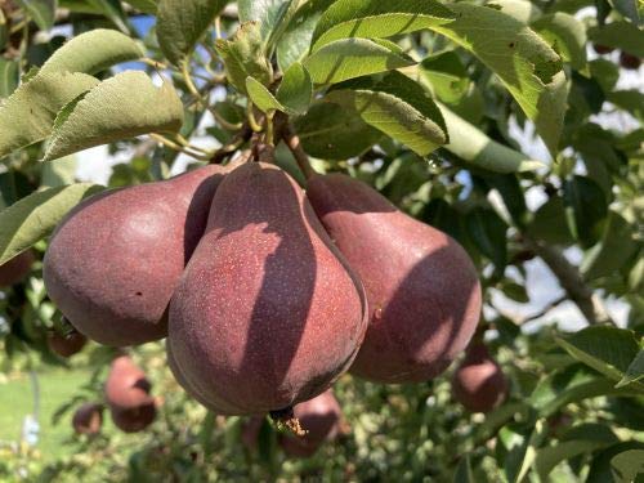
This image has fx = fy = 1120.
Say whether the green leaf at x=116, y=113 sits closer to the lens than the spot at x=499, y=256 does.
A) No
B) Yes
B)

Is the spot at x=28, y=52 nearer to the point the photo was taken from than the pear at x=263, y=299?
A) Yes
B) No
B)

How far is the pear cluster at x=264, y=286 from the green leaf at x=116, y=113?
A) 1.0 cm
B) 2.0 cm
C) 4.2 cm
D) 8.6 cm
D)

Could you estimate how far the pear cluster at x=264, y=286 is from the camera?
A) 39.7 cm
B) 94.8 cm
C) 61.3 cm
A)

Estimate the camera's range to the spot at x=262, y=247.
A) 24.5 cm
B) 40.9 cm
B)

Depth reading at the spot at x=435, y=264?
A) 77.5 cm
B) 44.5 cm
B)

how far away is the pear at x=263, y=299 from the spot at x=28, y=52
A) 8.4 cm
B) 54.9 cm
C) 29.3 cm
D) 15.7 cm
C)

